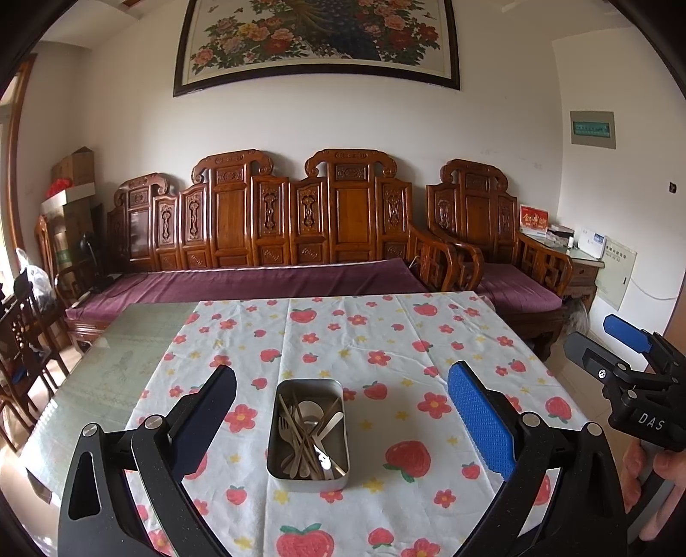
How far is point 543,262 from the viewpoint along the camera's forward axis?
4.053 ft

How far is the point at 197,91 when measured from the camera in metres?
1.085

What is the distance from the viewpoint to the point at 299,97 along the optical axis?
119.9cm

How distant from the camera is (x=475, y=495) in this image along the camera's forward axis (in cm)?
28.7

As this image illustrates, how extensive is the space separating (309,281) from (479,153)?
1359mm

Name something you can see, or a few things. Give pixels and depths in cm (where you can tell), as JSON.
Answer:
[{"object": "carved wooden sofa", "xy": [275, 240], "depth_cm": 143.5}, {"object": "armchair", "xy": [493, 240], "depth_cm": 150.6}, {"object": "rectangular metal tin", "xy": [308, 433], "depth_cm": 40.0}, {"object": "strawberry-print tablecloth", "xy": [386, 343], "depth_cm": 66.2}, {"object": "glass-topped table", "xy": [116, 364]}]

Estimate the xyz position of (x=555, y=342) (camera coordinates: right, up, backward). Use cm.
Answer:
(137.4, -33.2, -126.6)

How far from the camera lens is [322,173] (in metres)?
1.384

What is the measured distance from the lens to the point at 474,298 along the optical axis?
0.882 m

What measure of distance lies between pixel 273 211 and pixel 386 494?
1405 millimetres

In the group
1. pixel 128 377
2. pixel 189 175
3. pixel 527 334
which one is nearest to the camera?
pixel 128 377

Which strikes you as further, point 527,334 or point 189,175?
point 189,175

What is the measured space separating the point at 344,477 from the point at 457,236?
59.50 inches

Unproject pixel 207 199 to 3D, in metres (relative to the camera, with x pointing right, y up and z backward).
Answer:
(-0.803, 0.546, -1.348)

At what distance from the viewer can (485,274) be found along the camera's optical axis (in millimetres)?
1303

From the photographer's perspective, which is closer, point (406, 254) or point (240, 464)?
point (240, 464)

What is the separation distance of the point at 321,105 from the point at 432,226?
96.8 centimetres

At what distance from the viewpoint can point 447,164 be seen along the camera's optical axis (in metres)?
1.387
